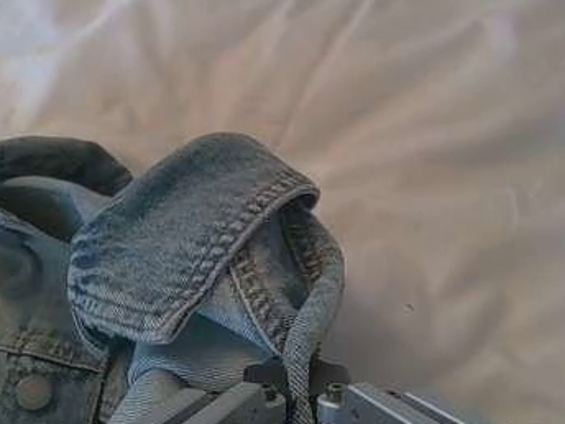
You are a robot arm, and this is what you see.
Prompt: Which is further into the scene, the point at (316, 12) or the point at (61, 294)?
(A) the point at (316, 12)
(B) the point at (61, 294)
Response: A

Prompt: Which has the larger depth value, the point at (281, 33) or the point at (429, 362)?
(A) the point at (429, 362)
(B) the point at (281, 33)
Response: B

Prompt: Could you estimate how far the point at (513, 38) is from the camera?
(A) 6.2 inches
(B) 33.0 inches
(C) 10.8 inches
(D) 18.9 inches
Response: D

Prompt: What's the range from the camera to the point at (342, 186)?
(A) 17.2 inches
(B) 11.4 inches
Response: A

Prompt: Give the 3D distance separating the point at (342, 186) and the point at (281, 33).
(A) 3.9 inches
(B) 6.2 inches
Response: B

